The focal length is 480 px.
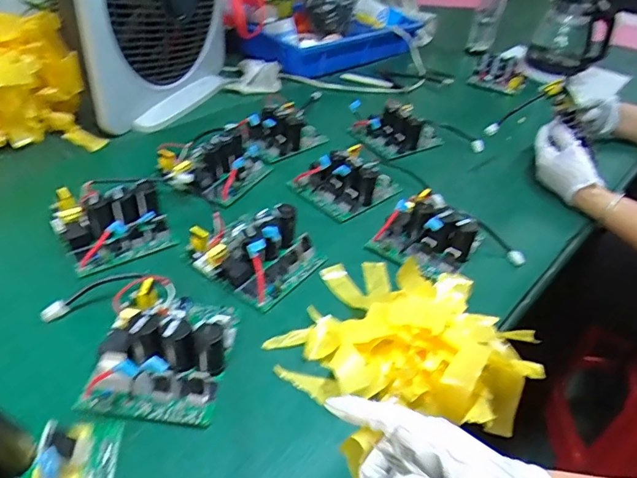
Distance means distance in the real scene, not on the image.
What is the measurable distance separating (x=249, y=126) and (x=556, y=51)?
1047mm

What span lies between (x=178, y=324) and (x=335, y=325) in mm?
161

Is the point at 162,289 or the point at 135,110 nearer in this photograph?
the point at 162,289

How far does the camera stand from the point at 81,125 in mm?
793

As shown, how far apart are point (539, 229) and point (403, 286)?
1.317 feet

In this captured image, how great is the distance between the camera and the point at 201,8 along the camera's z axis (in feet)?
3.001

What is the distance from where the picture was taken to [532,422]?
105.4 cm

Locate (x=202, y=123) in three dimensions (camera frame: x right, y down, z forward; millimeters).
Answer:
(-206, -203, 856)

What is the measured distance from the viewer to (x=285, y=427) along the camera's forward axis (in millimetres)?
441

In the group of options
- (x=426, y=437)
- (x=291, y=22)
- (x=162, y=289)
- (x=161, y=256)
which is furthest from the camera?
(x=291, y=22)

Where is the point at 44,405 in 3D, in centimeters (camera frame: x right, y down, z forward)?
(-42.7, 25.9, 75.4)

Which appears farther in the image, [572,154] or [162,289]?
[572,154]

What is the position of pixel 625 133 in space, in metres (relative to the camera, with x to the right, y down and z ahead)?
(0.589, -0.202, 0.930)

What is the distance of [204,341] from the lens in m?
0.440

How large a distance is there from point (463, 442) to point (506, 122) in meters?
0.826

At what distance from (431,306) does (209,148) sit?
39.4cm

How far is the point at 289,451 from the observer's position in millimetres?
423

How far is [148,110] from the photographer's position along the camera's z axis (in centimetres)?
86.6

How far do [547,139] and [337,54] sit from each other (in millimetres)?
578

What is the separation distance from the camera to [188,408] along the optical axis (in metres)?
0.439

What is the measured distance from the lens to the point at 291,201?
719mm

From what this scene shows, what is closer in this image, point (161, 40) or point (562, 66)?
point (161, 40)

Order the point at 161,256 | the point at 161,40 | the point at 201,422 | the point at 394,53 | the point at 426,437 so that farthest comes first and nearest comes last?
the point at 394,53 > the point at 161,40 > the point at 161,256 > the point at 201,422 > the point at 426,437
